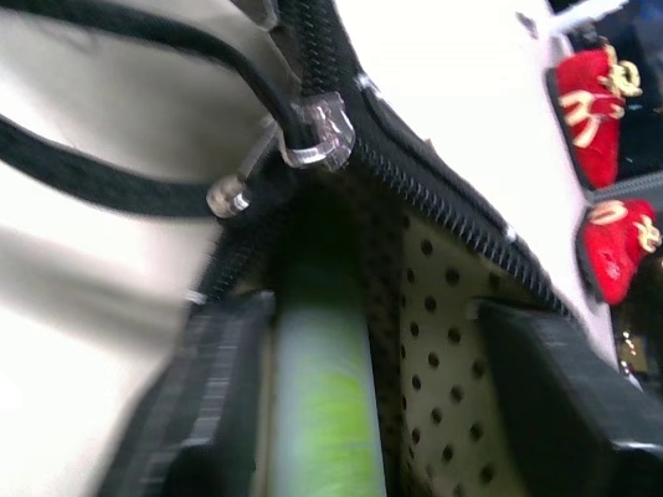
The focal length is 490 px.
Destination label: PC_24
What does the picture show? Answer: A close-up of an open pouch with a black zipper and dotted lining, a green object between dark gripper fingers, and red items in the background.
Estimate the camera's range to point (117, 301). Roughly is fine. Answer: 13 cm.
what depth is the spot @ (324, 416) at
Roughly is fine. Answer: 9 cm.
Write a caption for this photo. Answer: A gripper reaches toward a green object inside an open zippered pouch.
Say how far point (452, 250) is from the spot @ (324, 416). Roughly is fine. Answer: 4 cm.
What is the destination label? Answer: PC_24
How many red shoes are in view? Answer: Two.
